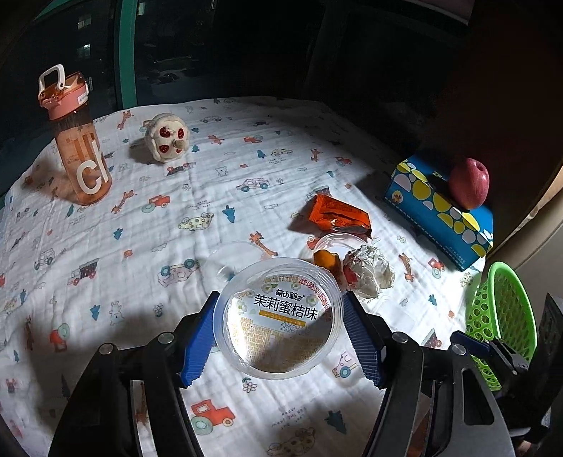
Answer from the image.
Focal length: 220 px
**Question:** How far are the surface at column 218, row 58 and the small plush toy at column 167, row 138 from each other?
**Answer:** 0.336 meters

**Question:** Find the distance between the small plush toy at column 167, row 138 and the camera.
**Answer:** 0.310 meters

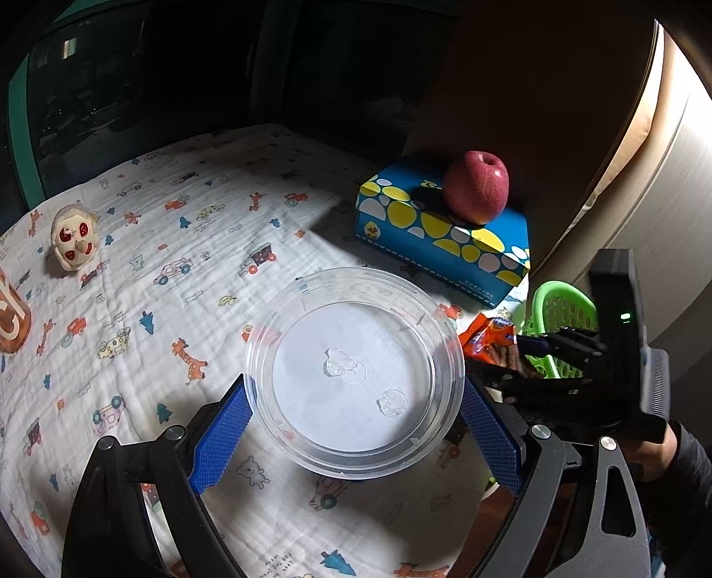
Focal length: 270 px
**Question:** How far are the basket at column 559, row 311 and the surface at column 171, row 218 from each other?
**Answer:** 0.636 meters

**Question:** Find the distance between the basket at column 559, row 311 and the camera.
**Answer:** 0.369 meters

